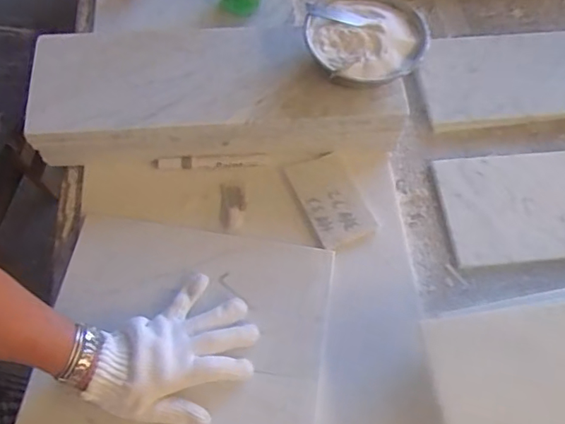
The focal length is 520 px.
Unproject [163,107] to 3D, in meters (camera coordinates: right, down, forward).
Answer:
(-0.140, -0.124, 0.619)

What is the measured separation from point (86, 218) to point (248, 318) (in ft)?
0.77

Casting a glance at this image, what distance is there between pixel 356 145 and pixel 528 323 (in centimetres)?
29.1

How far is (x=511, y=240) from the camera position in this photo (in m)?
0.66

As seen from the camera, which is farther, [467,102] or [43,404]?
[467,102]

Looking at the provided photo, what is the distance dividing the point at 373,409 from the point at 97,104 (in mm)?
467

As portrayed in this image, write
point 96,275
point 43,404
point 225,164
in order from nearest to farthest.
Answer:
1. point 43,404
2. point 96,275
3. point 225,164

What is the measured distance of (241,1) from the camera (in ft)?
2.56

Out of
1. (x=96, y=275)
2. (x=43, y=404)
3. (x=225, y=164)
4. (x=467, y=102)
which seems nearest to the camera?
(x=43, y=404)

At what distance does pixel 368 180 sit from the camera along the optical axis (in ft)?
2.23

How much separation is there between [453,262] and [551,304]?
0.13 meters

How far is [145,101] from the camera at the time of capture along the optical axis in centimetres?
62.6

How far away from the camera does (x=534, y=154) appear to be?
71.0 centimetres

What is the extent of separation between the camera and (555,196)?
0.68m

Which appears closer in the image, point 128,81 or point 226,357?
point 226,357

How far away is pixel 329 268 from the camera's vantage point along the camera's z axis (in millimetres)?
619

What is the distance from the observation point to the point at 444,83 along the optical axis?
0.76 m

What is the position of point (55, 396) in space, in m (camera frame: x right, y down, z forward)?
(-0.231, 0.188, 0.534)

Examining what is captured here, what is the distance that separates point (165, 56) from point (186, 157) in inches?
4.98

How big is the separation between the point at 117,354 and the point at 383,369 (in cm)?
27.6

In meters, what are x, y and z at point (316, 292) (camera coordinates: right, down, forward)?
(0.040, 0.093, 0.606)

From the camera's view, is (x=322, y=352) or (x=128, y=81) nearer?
(x=322, y=352)

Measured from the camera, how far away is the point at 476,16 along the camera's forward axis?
84.2 centimetres
